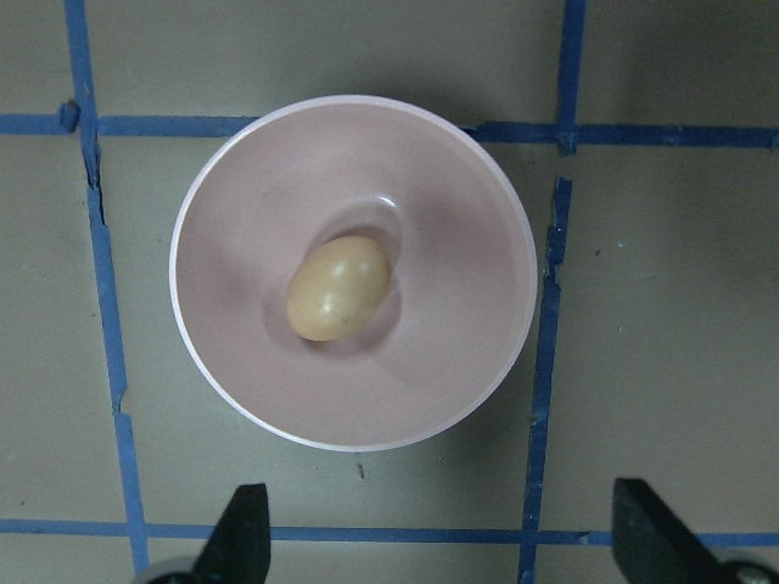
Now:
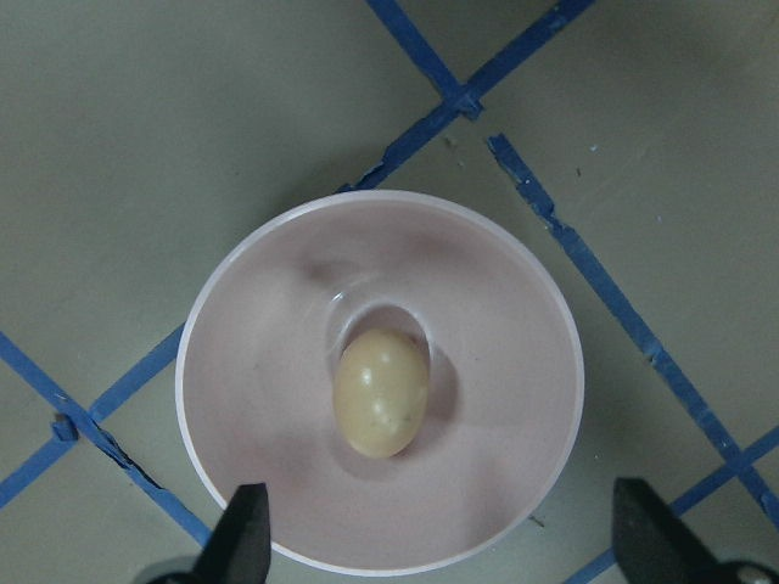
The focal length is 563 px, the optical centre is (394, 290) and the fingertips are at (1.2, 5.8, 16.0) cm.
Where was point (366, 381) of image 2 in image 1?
[337, 271]
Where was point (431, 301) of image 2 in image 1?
[425, 256]
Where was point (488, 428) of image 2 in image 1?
[391, 375]
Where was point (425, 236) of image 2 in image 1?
[464, 206]
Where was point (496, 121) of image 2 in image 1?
[574, 169]
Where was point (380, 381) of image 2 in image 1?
[347, 280]
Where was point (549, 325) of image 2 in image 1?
[502, 336]
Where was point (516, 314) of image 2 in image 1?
[481, 312]
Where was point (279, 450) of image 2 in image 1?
[231, 269]
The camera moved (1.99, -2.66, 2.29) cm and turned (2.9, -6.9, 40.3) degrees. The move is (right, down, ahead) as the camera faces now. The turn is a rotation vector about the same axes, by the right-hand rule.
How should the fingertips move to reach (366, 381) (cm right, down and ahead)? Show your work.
Same point in image 1: (337, 271)
Lens distortion: small
With the camera's turn undone = (337, 271) rotated by (-2.9, 6.9, -40.3) degrees = (410, 316)
Disparity in y = 316 - 381 = -65 px
Pixels from centre = 316 - 290 = 26 px
Depth = (focal length * move down - pixels from centre * move ahead) / disparity = (563 * (-2.66) - 26 * 2.29) / (-65) = (-1497.58 - 59.54) / (-65) = -1557.12 / (-65) = 24.0 cm
Right of the camera = (x - centre x) * depth / focal length = (366 - 394) * 24.0 / 563 = -1.2 cm
Down from the camera = (y - centre y) * depth / focal length = (381 - 290) * 24.0 / 563 = 3.9 cm
Offset = (right, down, depth) - fingertips = (-1.2, 3.9, 24.0) - (1.2, 5.8, 16.0) = (-2.4, -1.9, 8.0) cm
If I closed now, would that point be between the fingertips? no
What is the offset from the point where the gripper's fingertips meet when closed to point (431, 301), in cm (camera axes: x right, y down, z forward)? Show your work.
Same point in image 1: (425, 256)
Lens distortion: small
With the camera's turn undone = (425, 256) rotated by (-2.9, 6.9, -40.3) degrees = (468, 247)
Disparity in y = 247 - 301 = -54 px
Pixels from centre = 247 - 290 = -43 px
Depth = (focal length * move down - pixels from centre * move ahead) / disparity = (563 * (-2.66) - (-43) * 2.29) / (-54) = (-1497.58 - (-98.47)) / (-54) = -1399.11 / (-54) = 25.9 cm
Right of the camera = (x - centre x) * depth / focal length = (431 - 394) * 25.9 / 563 = 1.7 cm
Down from the camera = (y - centre y) * depth / focal length = (301 - 290) * 25.9 / 563 = 0.5 cm
Offset = (right, down, depth) - fingertips = (1.7, 0.5, 25.9) - (1.2, 5.8, 16.0) = (0.5, -5.3, 9.9) cm
If I closed now, would that point be between the fingertips? no
